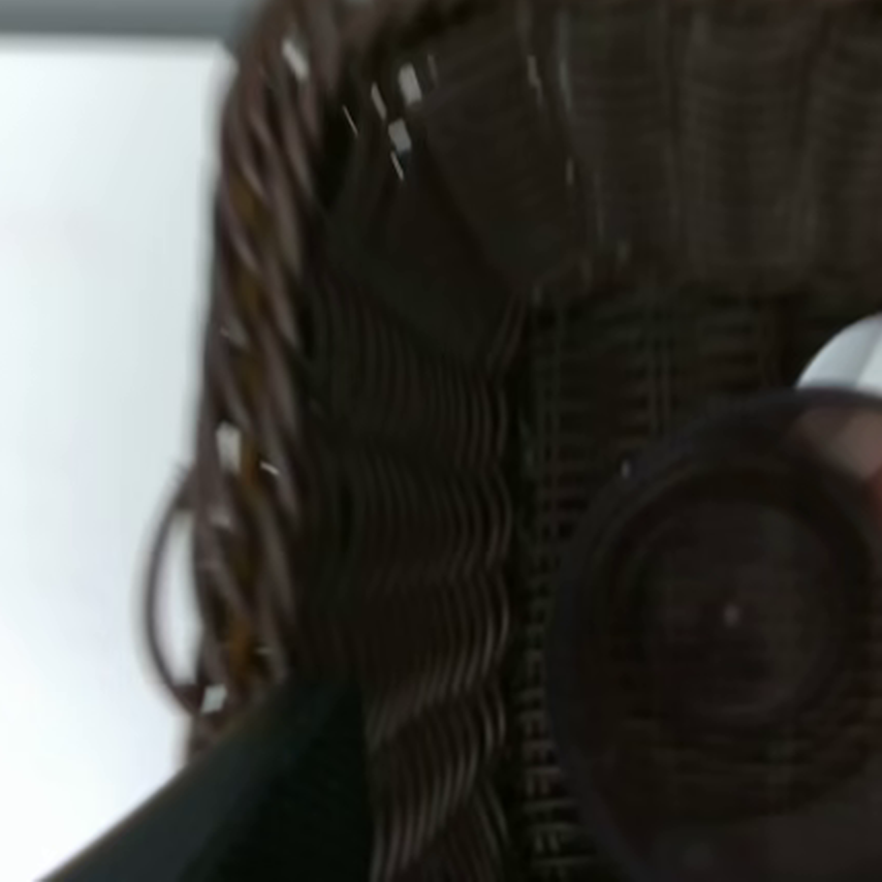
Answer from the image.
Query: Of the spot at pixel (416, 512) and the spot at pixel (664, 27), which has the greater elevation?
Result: the spot at pixel (664, 27)
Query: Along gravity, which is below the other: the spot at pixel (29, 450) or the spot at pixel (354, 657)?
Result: the spot at pixel (29, 450)
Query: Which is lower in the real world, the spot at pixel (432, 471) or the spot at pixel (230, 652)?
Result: the spot at pixel (432, 471)
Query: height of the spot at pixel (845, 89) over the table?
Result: 5.3cm
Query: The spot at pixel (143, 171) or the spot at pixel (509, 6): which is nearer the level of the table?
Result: the spot at pixel (143, 171)
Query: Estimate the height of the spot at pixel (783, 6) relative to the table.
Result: 7.3cm
